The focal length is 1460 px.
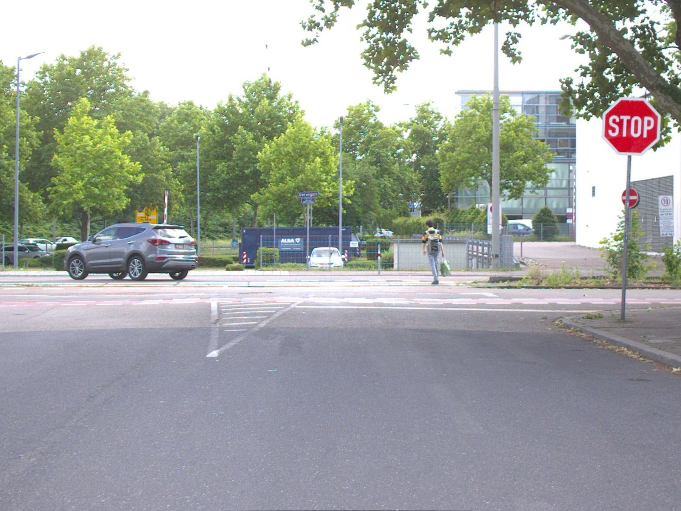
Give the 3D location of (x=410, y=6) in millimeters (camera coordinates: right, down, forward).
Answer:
(1364, -4840, 28474)

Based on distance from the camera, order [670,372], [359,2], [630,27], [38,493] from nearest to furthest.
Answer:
[38,493]
[670,372]
[359,2]
[630,27]

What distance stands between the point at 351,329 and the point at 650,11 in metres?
10.5

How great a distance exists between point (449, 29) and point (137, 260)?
18140 mm

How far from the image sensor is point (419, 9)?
28.5m

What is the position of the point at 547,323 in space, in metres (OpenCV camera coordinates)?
(3.42, 1.12, 24.09)

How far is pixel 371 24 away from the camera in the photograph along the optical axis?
94.1 ft

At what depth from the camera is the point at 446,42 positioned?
93.5ft

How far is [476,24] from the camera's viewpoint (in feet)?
96.7

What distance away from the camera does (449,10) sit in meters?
27.7

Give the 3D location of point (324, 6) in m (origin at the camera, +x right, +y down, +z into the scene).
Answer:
(-0.30, -4.86, 28.58)

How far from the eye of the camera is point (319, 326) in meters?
21.8

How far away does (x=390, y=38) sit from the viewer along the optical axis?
29.0 metres

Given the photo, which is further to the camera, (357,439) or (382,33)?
(382,33)

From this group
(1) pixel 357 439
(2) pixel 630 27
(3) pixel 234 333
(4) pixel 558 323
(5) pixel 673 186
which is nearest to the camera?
(1) pixel 357 439

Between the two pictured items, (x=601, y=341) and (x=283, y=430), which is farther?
(x=601, y=341)

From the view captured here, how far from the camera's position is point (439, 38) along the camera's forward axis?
28.2 meters

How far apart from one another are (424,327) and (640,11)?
9.21m

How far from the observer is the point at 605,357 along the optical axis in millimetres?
18139

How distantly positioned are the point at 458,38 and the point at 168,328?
990 cm

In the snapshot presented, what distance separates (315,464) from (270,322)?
13.4 meters

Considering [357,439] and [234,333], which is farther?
[234,333]

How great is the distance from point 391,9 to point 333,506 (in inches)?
853
